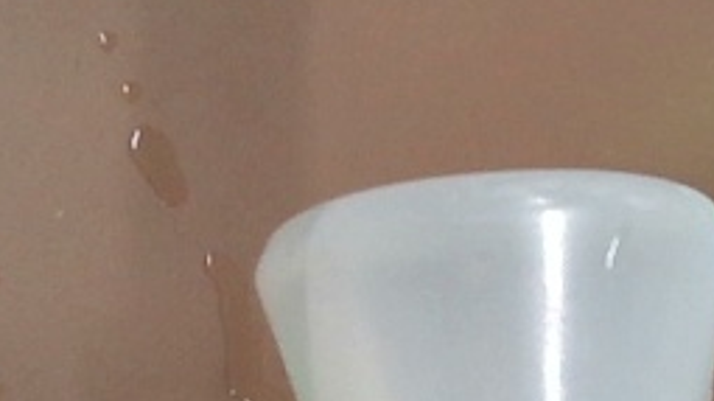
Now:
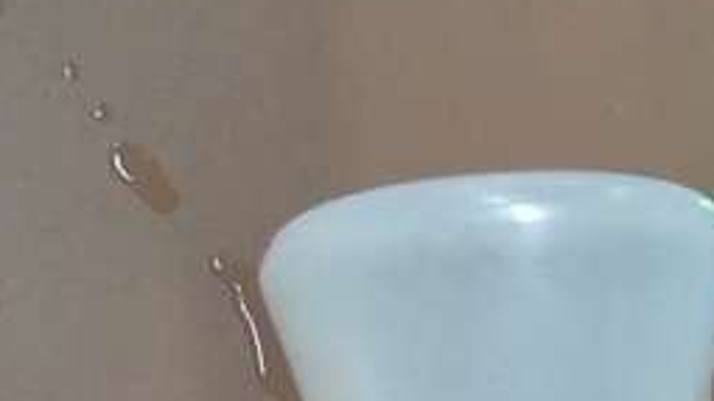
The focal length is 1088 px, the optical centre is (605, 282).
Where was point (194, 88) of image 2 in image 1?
[223, 76]
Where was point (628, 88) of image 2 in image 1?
[620, 129]
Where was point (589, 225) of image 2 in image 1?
moved
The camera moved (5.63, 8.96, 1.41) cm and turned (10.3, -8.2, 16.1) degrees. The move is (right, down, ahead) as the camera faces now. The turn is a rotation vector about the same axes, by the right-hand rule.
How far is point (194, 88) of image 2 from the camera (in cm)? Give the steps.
Same point in image 1: (223, 76)
Lens distortion: small
Corrected for the turn = (223, 76) rotated by (-10.3, 8.2, -16.1) degrees = (379, 363)
Shift in y = 363 - 88 = 275 px
Pixels from centre = 363 - 282 = 81 px
Depth = (focal length * move down - pixels from centre * move ahead) / shift = (1088 * 8.96 - 81 * 1.41) / 275 = (9748.48 - 114.21) / 275 = 9634.27 / 275 = 35.0 cm
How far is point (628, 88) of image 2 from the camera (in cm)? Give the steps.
Same point in image 1: (620, 129)
Lens distortion: small
Corrected for the turn = (620, 129) rotated by (-10.3, 8.2, -16.1) degrees = (759, 303)
Shift in y = 303 - 88 = 215 px
Pixels from centre = 303 - 282 = 21 px
Depth = (focal length * move down - pixels from centre * move ahead) / shift = (1088 * 8.96 - 21 * 1.41) / 215 = (9748.48 - 29.61) / 215 = 9718.87 / 215 = 45.2 cm
